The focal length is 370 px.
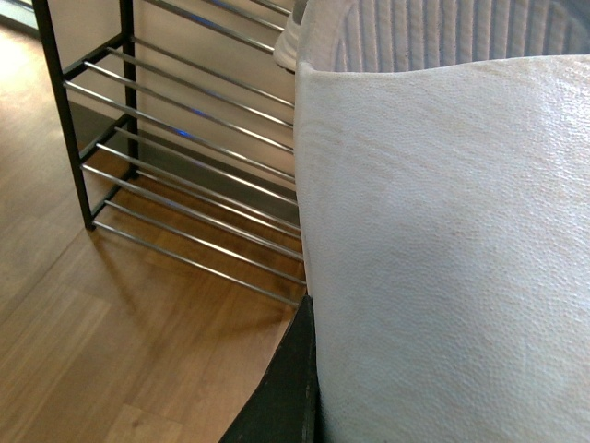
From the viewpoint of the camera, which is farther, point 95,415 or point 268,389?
point 95,415

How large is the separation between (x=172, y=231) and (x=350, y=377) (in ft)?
2.139

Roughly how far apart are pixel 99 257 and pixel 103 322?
119 millimetres

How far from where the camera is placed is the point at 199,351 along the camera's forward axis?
1.912 feet

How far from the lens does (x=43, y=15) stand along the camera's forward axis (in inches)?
16.26

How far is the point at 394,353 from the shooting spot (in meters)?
0.062

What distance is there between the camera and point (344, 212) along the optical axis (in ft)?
0.228

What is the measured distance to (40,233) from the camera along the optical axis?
2.046 feet

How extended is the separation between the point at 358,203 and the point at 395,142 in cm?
1.4

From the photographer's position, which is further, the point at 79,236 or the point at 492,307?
the point at 79,236

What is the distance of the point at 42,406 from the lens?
0.486 m

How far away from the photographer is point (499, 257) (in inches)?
2.41

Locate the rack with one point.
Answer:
(183, 176)

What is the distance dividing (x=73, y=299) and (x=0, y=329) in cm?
9.6

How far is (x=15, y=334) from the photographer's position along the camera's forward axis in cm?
52.4

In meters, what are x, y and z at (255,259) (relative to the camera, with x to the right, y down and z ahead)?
(-0.076, 0.065, 0.709)

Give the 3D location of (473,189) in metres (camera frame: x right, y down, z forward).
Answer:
(0.031, -0.006, 0.065)

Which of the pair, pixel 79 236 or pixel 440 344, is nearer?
pixel 440 344
